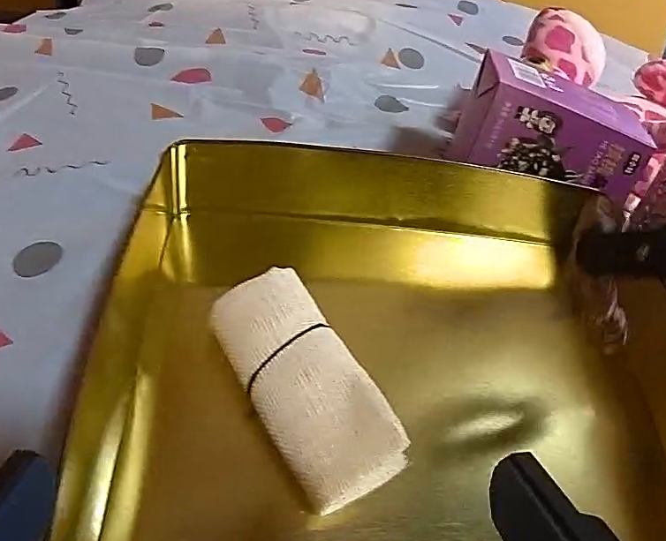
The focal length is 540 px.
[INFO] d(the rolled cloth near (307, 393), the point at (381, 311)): 9.1 centimeters
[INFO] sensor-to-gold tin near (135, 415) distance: 21.5 centimeters
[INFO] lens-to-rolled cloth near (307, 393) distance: 20.3 centimeters
